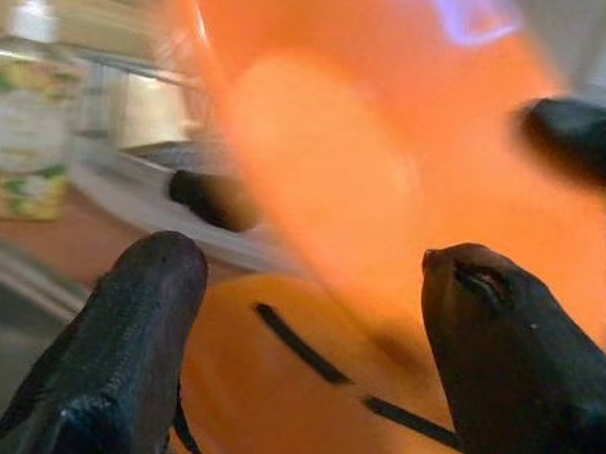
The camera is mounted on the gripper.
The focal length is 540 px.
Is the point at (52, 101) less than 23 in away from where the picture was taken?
Yes.
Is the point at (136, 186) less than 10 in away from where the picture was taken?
No.
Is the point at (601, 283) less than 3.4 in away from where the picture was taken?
No.
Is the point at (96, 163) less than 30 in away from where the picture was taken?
Yes.
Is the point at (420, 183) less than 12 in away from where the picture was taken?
Yes.
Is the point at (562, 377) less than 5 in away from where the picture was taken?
Yes.
